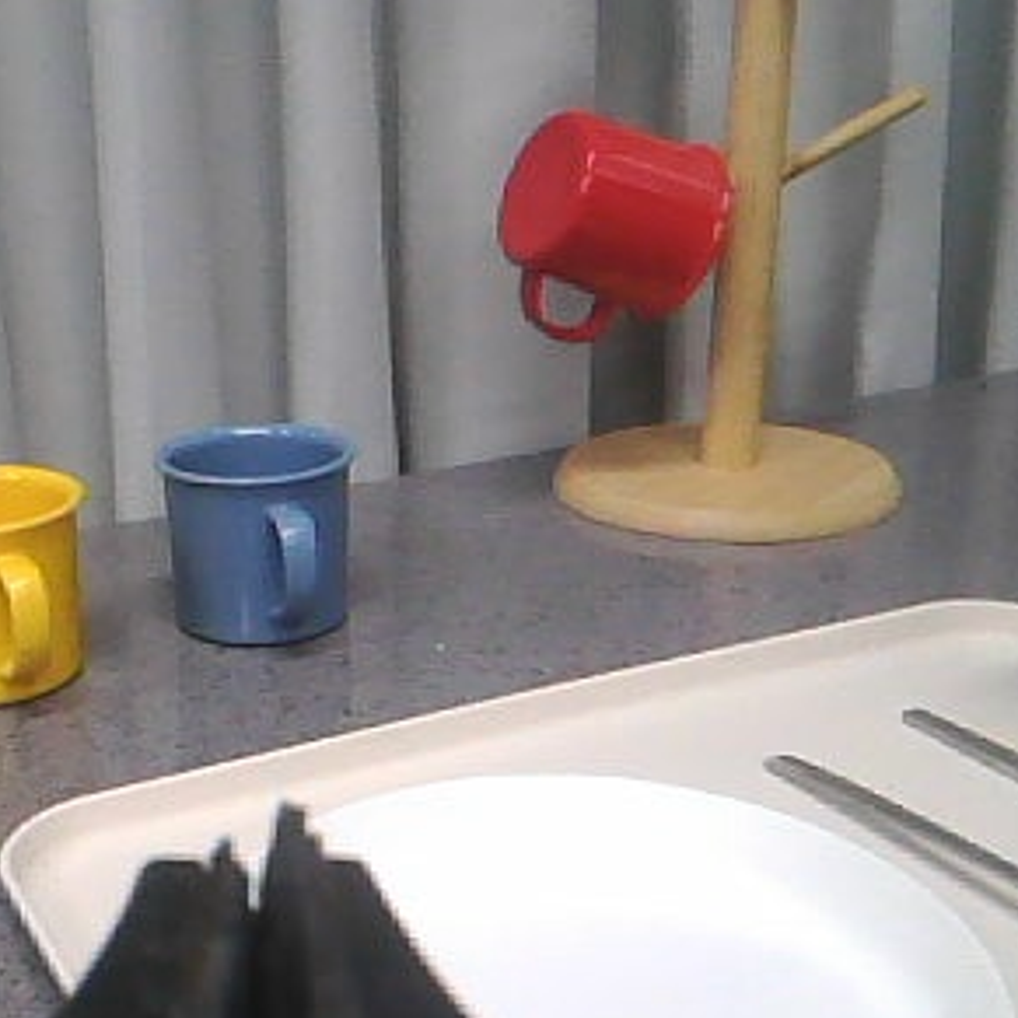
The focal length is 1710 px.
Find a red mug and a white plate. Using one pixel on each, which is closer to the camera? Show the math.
Red mug: at (613, 211), depth: about 68.9 cm
White plate: at (753, 1016), depth: about 40.5 cm
Comparison: 40.5 < 68.9
Closer: white plate
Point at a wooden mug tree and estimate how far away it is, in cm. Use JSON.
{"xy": [743, 477], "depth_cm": 77.9}
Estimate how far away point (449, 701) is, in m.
0.592
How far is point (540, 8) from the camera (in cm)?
79.8
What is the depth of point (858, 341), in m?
0.927
